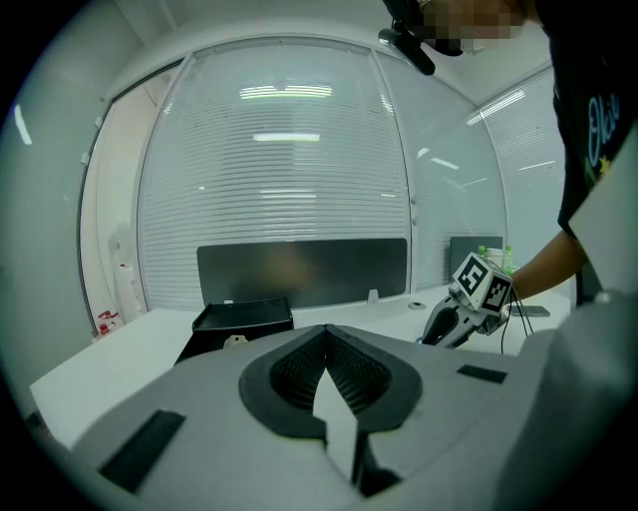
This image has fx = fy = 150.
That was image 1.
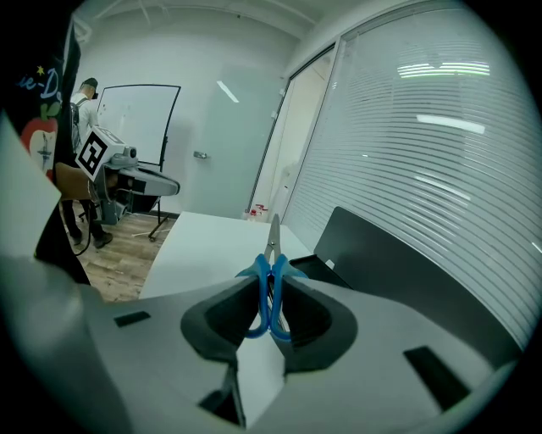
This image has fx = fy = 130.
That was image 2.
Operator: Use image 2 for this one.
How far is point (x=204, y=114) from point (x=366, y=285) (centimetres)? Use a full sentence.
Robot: distance from point (x=204, y=114) to point (x=366, y=285) is roughly 204.5 cm
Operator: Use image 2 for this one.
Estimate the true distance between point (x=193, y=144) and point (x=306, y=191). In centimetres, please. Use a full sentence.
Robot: The distance of point (x=193, y=144) from point (x=306, y=191) is about 154.4 cm.
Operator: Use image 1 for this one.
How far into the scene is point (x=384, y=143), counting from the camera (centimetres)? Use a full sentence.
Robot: The estimated depth of point (x=384, y=143) from the camera is 56.8 cm.
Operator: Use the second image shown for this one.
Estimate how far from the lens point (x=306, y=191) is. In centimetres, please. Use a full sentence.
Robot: The camera is separated from point (x=306, y=191) by 70.2 cm.
